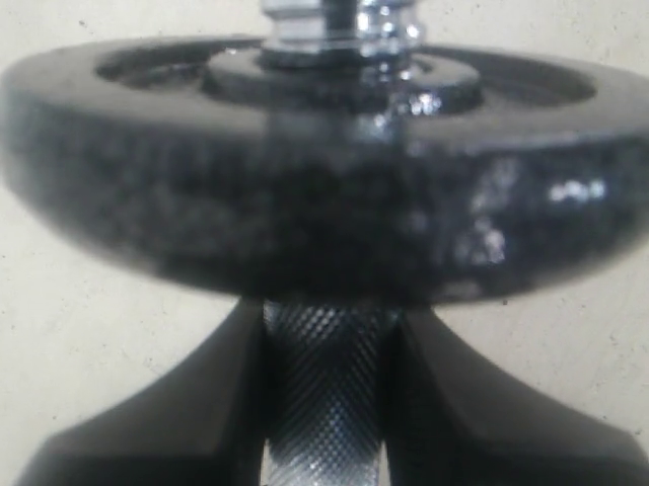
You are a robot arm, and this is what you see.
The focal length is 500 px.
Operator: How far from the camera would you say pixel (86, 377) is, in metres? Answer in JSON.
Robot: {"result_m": 0.234}
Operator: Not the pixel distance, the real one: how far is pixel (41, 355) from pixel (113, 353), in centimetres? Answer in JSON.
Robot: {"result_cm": 4.1}
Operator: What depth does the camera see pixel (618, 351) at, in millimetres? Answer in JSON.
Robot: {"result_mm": 175}
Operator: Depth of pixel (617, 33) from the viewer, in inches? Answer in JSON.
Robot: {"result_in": 7.2}
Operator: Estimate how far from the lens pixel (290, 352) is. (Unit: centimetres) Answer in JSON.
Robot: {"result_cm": 9.7}
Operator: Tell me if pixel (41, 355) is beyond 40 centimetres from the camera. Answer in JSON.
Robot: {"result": false}
